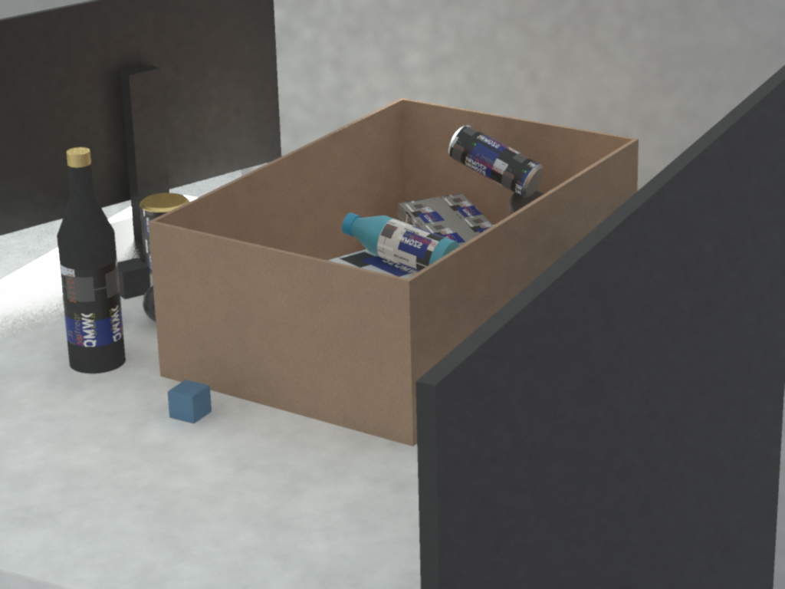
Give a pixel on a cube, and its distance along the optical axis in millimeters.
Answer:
(133,278), 2905 millimeters

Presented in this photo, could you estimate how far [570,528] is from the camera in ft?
7.265

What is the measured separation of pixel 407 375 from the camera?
2426mm

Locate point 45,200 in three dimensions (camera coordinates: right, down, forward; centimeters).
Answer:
(-51.6, -14.0, 298.1)

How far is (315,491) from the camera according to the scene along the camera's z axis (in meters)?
2.360

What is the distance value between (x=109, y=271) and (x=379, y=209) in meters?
0.543

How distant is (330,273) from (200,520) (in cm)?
34.7

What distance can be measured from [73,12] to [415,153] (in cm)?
55.4

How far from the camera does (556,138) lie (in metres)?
2.901

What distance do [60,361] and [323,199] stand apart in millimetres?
458

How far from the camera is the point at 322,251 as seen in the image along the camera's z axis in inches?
115.20

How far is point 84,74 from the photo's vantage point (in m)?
2.958

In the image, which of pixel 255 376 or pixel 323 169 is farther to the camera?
pixel 323 169

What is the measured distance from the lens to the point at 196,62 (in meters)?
3.077

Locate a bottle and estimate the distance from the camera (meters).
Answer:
(398,240), 2.664 meters

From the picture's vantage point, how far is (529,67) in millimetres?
3231

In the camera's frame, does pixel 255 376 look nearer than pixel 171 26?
Yes

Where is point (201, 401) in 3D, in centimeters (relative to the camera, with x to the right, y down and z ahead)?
(-24.1, 13.6, 253.8)

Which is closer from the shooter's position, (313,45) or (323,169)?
(323,169)
